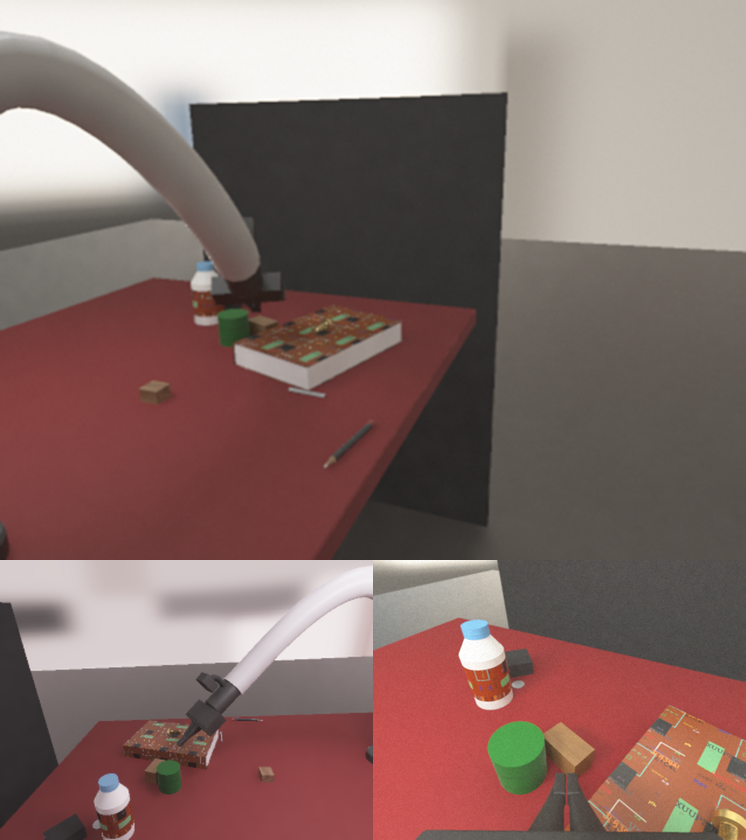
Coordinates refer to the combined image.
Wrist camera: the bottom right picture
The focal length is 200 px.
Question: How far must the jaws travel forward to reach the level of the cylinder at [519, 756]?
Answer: 0.032 metres

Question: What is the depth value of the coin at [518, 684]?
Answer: 0.330 metres

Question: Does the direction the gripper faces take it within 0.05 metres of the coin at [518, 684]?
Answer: no

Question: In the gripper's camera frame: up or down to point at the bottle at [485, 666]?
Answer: up

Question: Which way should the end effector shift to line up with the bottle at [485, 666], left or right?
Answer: left

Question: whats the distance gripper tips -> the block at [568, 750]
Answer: 0.061 metres

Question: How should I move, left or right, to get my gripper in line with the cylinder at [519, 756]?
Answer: left

